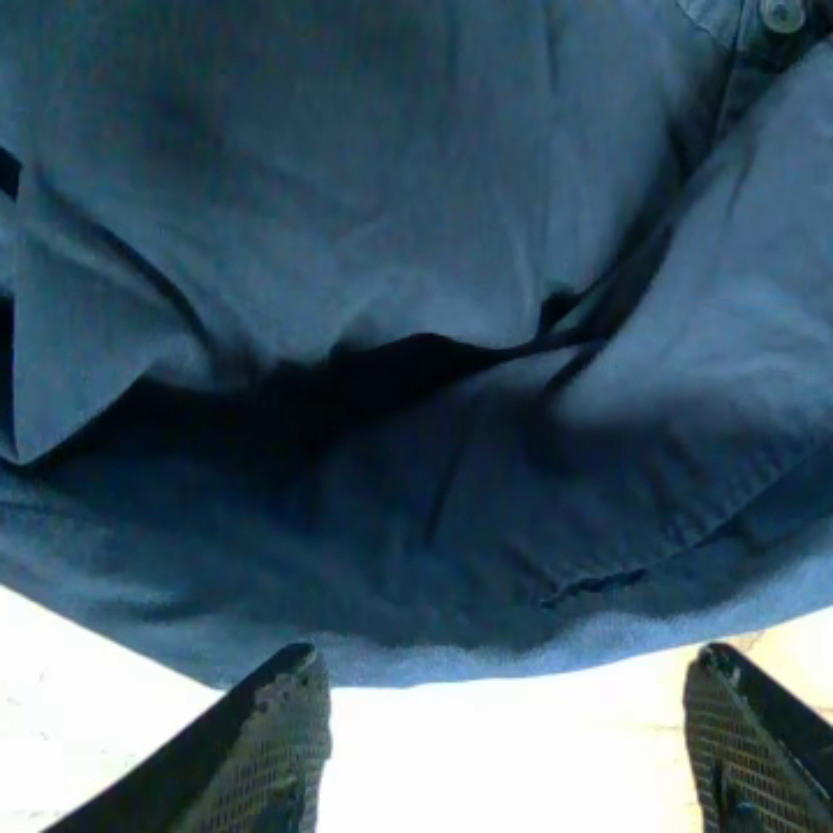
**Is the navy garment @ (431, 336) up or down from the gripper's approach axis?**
down

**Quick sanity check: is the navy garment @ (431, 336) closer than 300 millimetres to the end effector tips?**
yes

